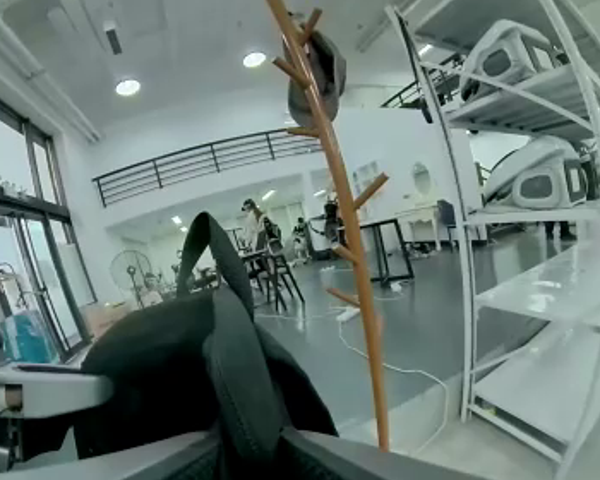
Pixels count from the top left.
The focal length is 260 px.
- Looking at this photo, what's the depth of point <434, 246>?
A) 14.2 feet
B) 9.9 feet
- A
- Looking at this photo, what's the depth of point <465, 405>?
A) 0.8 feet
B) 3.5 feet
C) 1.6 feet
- B
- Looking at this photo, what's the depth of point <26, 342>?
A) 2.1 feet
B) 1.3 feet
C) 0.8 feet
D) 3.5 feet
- D
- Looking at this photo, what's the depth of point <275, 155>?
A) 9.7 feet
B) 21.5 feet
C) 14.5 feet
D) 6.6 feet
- B
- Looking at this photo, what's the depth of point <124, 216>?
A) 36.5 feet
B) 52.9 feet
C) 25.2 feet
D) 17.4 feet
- D
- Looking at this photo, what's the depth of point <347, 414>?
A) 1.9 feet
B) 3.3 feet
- B
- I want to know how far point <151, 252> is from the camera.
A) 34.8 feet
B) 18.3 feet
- B
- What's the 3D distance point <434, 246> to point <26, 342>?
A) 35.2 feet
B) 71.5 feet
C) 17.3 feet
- C
